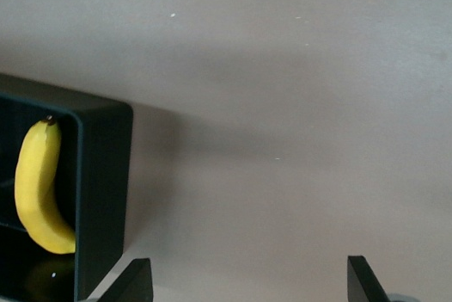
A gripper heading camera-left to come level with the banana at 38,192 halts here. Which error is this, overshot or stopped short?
Stopped short

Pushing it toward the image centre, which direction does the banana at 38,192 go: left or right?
Right

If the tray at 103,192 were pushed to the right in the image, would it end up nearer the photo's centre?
Yes

